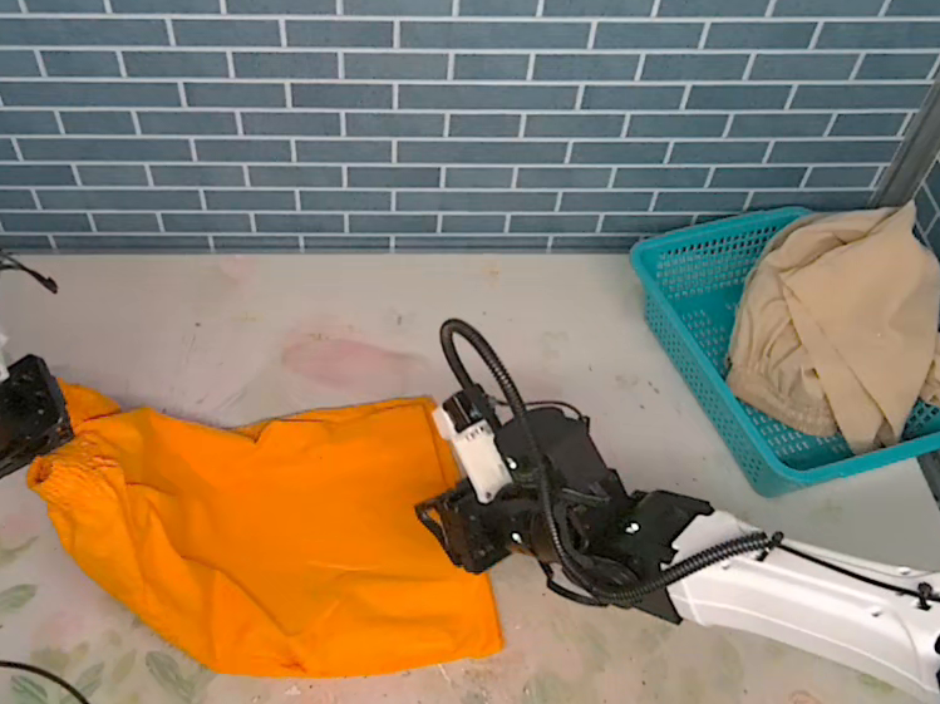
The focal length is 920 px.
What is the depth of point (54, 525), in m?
0.776
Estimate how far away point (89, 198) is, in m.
1.227
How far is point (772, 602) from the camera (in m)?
0.553
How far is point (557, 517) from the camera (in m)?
0.655
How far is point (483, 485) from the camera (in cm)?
76.9
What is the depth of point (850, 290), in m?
1.014
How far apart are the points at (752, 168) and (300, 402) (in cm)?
65.0
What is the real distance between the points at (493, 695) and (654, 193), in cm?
67.8
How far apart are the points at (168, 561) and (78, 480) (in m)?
0.132
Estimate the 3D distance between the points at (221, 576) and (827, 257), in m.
0.733
